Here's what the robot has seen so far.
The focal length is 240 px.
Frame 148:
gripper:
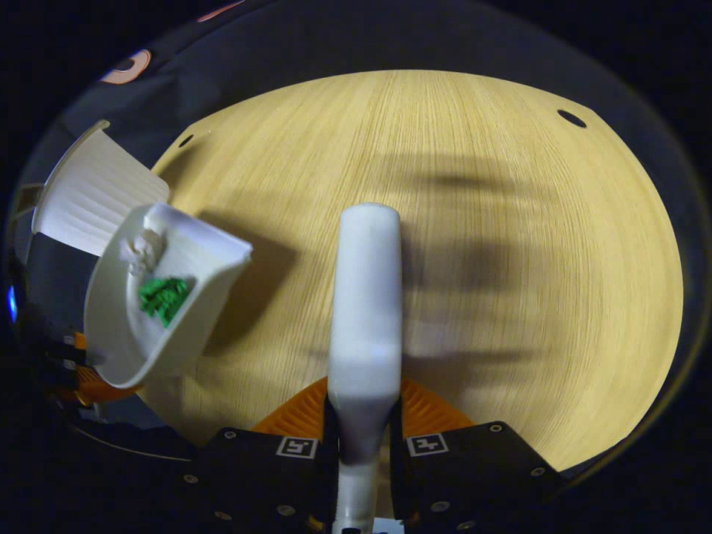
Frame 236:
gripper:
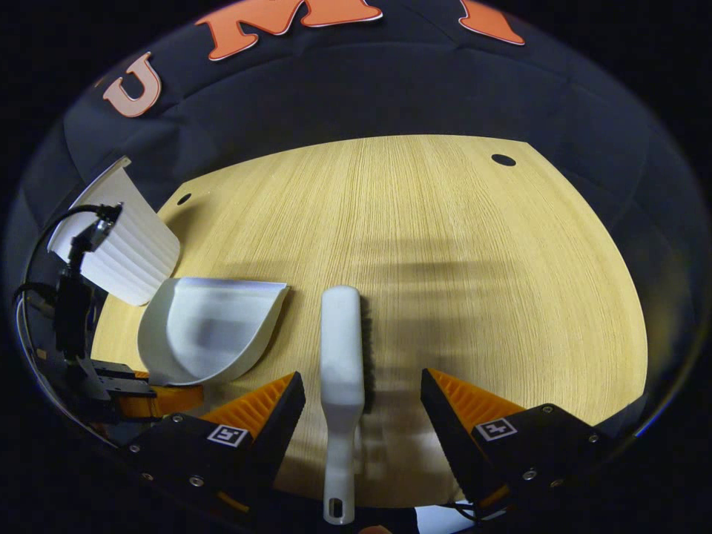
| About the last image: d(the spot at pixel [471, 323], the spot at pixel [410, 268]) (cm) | 9.5 |
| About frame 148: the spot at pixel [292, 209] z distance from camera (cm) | 21.1 |
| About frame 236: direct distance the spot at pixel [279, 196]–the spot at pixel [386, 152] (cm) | 23.3 |
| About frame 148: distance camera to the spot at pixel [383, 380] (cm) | 8.8 |
